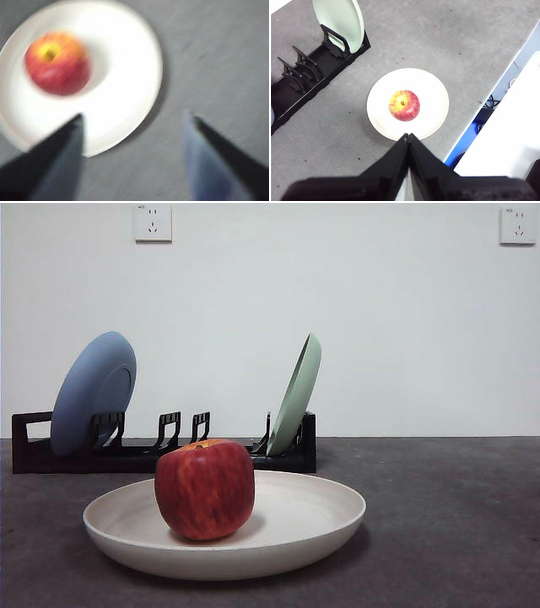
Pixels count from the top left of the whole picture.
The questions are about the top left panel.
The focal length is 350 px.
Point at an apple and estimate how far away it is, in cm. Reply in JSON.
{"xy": [58, 63], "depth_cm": 37.9}
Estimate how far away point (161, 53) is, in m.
0.455
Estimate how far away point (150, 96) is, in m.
0.418
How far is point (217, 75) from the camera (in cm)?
43.6
